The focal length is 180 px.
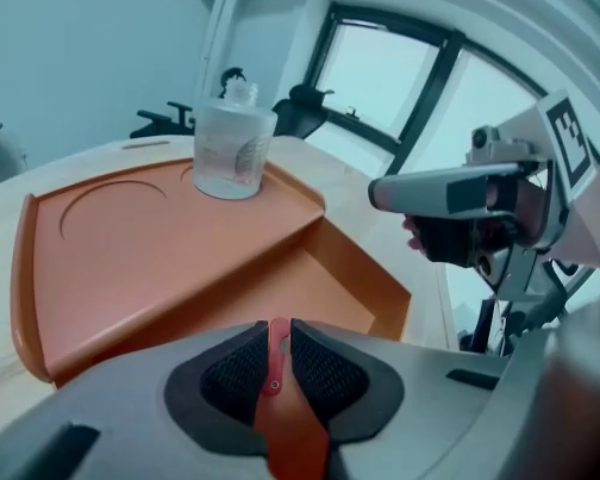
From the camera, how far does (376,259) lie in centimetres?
31.4

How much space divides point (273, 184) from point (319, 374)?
0.176 m

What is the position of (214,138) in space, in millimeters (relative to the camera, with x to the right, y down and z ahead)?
(-60, -74, 109)

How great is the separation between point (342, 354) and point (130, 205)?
15.9cm

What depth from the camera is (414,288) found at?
0.299 m

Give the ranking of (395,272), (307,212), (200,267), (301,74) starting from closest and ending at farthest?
(200,267) → (307,212) → (395,272) → (301,74)

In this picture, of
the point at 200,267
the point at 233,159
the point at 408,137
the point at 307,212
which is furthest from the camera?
the point at 408,137

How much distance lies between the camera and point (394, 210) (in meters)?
0.117

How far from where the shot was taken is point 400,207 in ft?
0.369

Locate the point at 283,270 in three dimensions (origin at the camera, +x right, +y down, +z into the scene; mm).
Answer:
(-17, 35, 199)

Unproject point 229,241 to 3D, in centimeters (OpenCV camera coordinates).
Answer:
(-4.6, 0.1, 11.2)

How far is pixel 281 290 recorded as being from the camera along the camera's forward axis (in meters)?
0.182

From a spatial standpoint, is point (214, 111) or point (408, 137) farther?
point (408, 137)

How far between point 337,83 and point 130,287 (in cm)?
164.7

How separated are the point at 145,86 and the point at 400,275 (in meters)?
2.160

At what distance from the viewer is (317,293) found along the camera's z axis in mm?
198

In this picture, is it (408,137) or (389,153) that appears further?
(389,153)

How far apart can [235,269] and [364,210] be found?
0.409 meters

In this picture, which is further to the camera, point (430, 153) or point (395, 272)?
point (430, 153)

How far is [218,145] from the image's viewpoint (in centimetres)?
11.3

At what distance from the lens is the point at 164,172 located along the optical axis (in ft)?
0.443

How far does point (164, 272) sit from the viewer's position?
0.078 meters

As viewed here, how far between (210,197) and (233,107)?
0.241 feet
